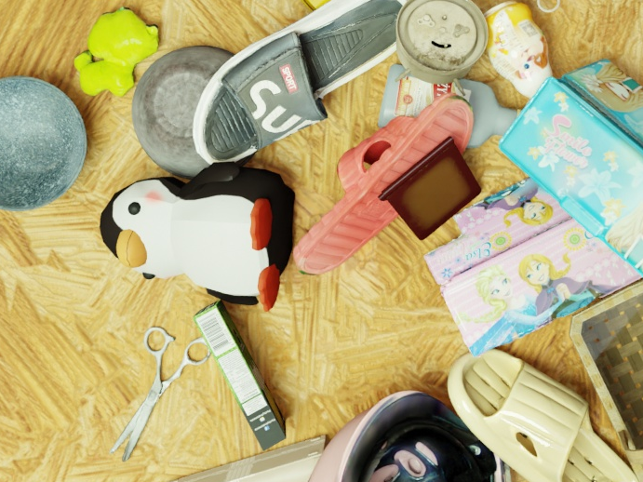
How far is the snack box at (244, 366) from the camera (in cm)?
86.6
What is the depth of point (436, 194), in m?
0.86
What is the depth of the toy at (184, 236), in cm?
86.8
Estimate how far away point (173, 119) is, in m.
0.85
